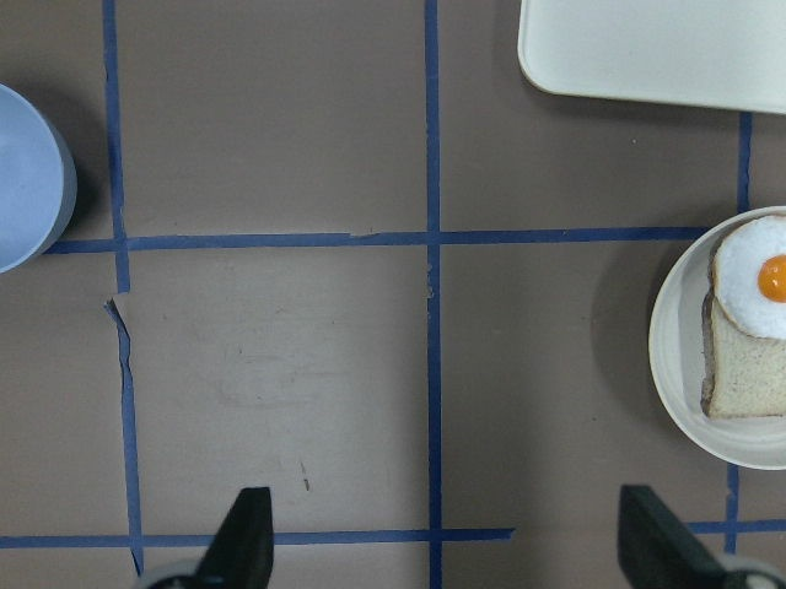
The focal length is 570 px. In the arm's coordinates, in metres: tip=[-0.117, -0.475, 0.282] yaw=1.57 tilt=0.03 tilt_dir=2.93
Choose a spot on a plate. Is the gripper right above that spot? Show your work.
Plate: at (746, 442)
Where the gripper would land: (410, 342)
Gap right in the picture ≈ 0.263 m
Gap up in the picture ≈ -0.082 m
Picture right, in the arm's axes = (cos(yaw), sin(yaw)) = (cos(1.57), sin(1.57)) = (0.001, 1.000)
Picture up, in the arm's axes = (-sin(yaw), cos(yaw)) = (-1.000, 0.001)
Move = gap right * picture right + gap up * picture up = 0.263 * (0.001, 1.000) + (-0.082) * (-1.000, 0.001) = (0.082, 0.263) m
Goal = tip + move = (-0.117, -0.475) + (0.082, 0.263) = (-0.035, -0.212) m
Length of the move = sqrt(0.082^2 + 0.263^2) = 0.275 m
Lined up (within 0.02 m)? 0.275 >= 0.02, so no
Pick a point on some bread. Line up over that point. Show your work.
Bread: at (743, 385)
Where the gripper would land: (410, 342)
Gap right in the picture ≈ 0.253 m
Gap up in the picture ≈ -0.034 m
Picture right, in the arm's axes = (cos(yaw), sin(yaw)) = (cos(1.57), sin(1.57)) = (0.001, 1.000)
Picture up, in the arm's axes = (-sin(yaw), cos(yaw)) = (-1.000, 0.001)
Move = gap right * picture right + gap up * picture up = 0.253 * (0.001, 1.000) + (-0.034) * (-1.000, 0.001) = (0.034, 0.253) m
Goal = tip + move = (-0.117, -0.475) + (0.034, 0.253) = (-0.083, -0.222) m
Length of the move = sqrt(0.034^2 + 0.253^2) = 0.255 m
Lined up before the move (within 0.02 m)? 0.255 >= 0.02, so no
